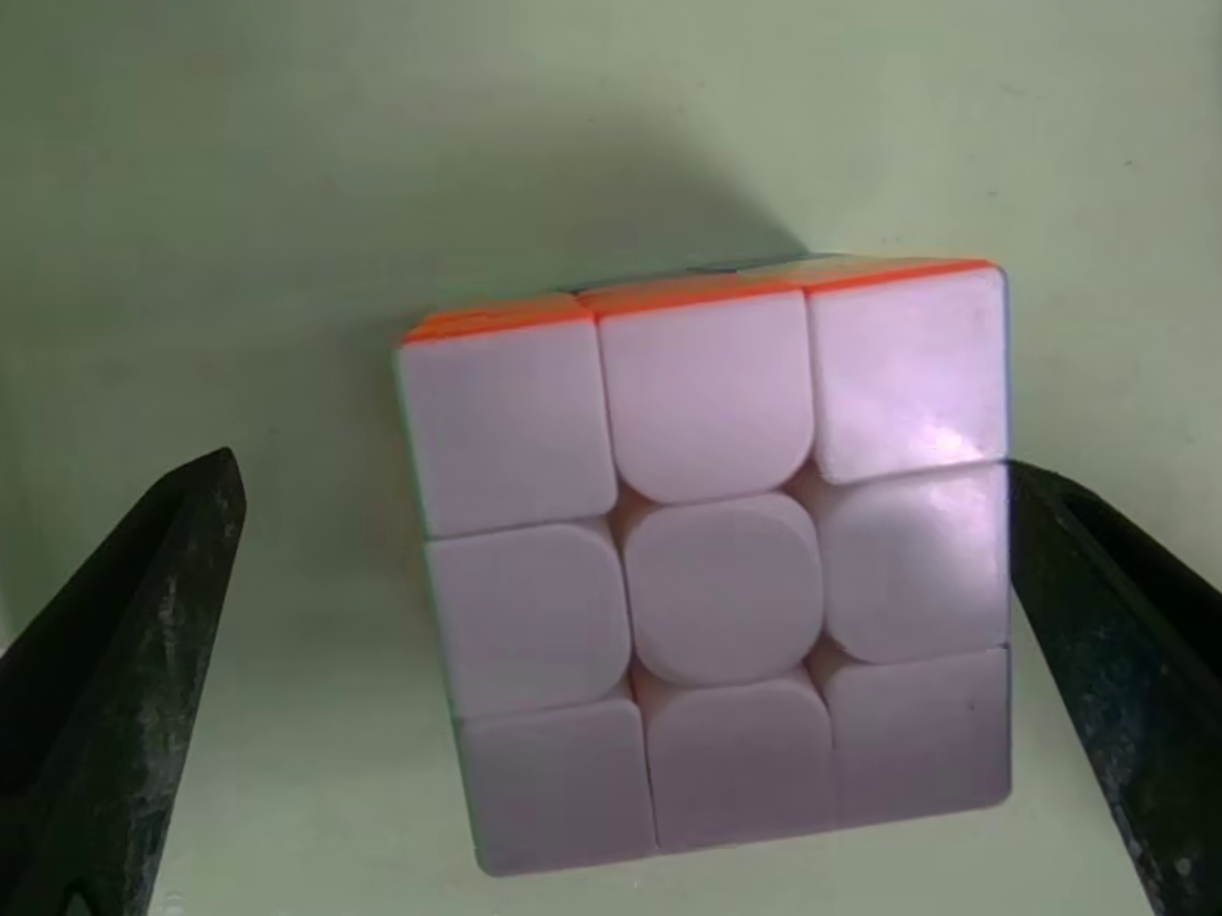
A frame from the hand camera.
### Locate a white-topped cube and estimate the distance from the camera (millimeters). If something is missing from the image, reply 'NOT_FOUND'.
x=709, y=576, 95 mm

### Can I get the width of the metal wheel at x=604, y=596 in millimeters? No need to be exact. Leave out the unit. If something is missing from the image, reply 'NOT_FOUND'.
NOT_FOUND

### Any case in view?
No

